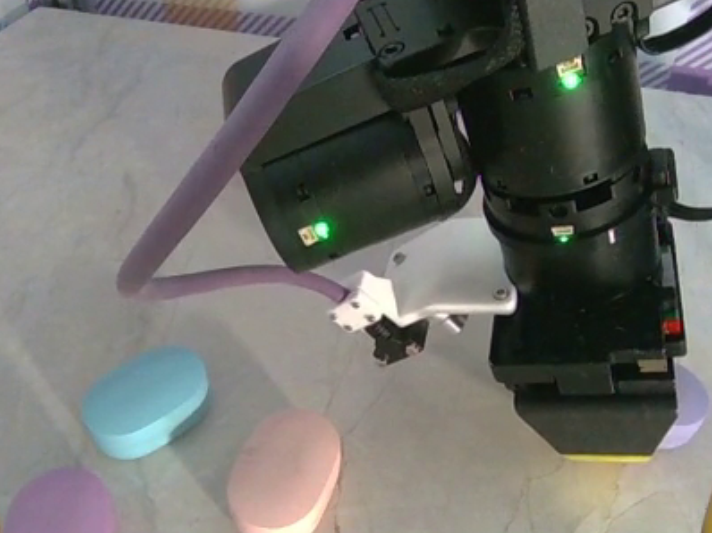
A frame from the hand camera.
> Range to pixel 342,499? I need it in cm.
31.1 centimeters
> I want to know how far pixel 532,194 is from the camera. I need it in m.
0.227 meters
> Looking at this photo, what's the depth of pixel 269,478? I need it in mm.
291 millimeters
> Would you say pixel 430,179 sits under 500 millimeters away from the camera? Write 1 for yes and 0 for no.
1
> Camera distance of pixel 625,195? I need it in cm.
22.9 centimeters
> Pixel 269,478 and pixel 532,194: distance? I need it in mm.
158 millimeters
